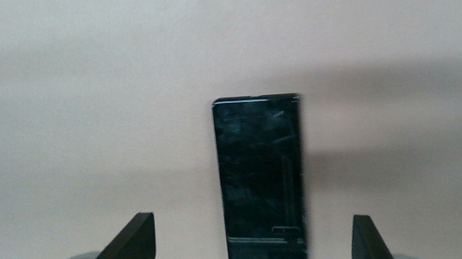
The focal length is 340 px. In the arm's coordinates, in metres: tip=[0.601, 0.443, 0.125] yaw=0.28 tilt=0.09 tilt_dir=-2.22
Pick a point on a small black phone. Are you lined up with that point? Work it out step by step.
Small black phone: pixel (256, 127)
Where the gripper would land: (274, 149)
Error right in the picture ≈ -0.015 m
Error up in the picture ≈ 0.018 m
Picture right, in the arm's axes = (cos(yaw), sin(yaw)) = (cos(0.28), sin(0.28)) = (0.961, 0.276)
Picture up, in the arm's axes = (-sin(yaw), cos(yaw)) = (-0.276, 0.961)
Move = error right × picture right + error up × picture up = -0.015 × (0.961, 0.276) + 0.018 × (-0.276, 0.961) = (-0.019, 0.013) m
Goal = tip + move = (0.601, 0.443) + (-0.019, 0.013) = (0.582, 0.456) m
Distance to move = √((-0.019)² + 0.013²) = 0.023 m
Lined up (within 0.02 m)? 0.023 ≥ 0.02, so no
